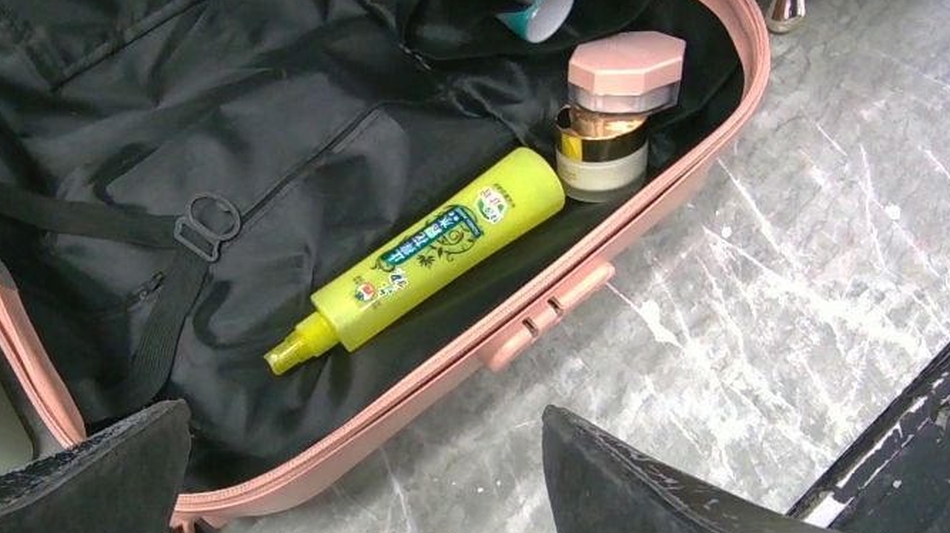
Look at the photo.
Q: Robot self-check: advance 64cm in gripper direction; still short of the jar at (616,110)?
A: nope
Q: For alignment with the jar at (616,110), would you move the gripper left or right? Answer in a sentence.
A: To reach the jar at (616,110), the hand has to go right.
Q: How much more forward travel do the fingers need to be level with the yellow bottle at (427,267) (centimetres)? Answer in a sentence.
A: Counting only the direction the gripper points, the yellow bottle at (427,267) is ahead of the jaw tips by 18.7cm.
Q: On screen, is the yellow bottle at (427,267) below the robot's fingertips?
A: Nope.
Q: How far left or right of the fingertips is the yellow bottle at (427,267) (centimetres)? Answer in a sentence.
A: Measured sideways from the fingers, the position of the yellow bottle at (427,267) is 2.8cm to the right.
